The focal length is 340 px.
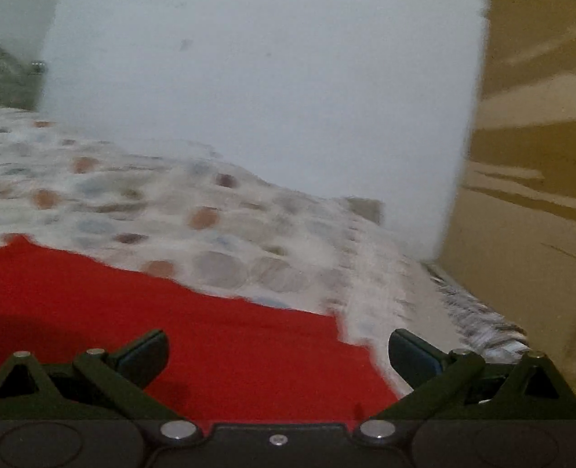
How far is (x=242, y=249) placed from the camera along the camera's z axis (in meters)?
0.53

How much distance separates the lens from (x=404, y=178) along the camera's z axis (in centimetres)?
146.1

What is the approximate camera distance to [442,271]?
1.36 metres

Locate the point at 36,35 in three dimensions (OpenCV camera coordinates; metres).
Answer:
(-1.438, -1.181, 1.302)

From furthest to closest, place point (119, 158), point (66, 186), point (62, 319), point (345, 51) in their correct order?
1. point (345, 51)
2. point (119, 158)
3. point (66, 186)
4. point (62, 319)

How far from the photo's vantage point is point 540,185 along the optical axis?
0.80 m

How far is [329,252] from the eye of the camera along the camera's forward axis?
1.965 ft

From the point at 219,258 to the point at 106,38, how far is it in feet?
5.52

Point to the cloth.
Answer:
(166, 323)

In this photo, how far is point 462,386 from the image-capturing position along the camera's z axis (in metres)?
0.07

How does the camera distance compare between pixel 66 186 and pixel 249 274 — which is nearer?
pixel 249 274

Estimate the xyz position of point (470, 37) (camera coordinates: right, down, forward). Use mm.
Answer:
(904, -979, 1295)

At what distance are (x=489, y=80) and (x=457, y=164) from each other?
0.43 meters

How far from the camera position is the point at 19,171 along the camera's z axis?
20.75 inches

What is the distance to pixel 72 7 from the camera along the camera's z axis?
4.513 ft

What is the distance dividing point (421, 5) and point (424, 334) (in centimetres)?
159.6

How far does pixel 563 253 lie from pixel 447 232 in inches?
31.12

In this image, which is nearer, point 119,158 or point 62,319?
point 62,319
